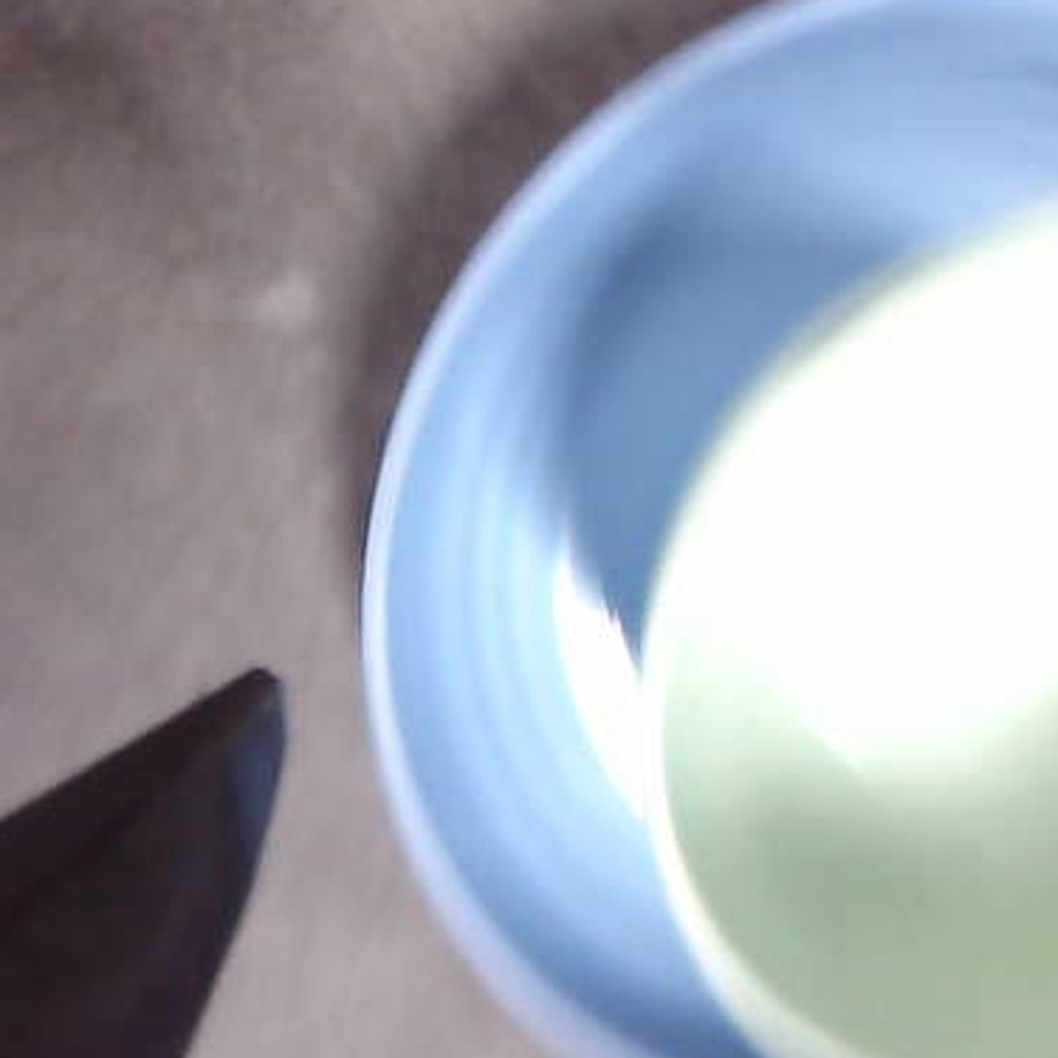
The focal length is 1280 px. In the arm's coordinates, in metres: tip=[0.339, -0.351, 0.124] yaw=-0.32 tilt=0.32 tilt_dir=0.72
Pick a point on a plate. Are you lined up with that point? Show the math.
Plate: at (585, 362)
Spot straight below the gripper: (604, 522)
Error right in the picture ≈ -0.002 m
Error up in the picture ≈ 0.027 m
Picture right, in the arm's axes = (cos(yaw), sin(yaw)) = (cos(-0.32), sin(-0.32)) = (0.949, -0.315)
Picture up, in the arm's axes = (-sin(yaw), cos(yaw)) = (0.315, 0.949)
Move = error right × picture right + error up × picture up = -0.002 × (0.949, -0.315) + 0.027 × (0.315, 0.949) = (0.007, 0.026) m
New position = tip + move = (0.339, -0.351) + (0.007, 0.026) = (0.346, -0.325) m
Length of the move = √(0.007² + 0.026²) = 0.027 m
Lined up (within 0.02 m)? 0.027 ≥ 0.02, so no
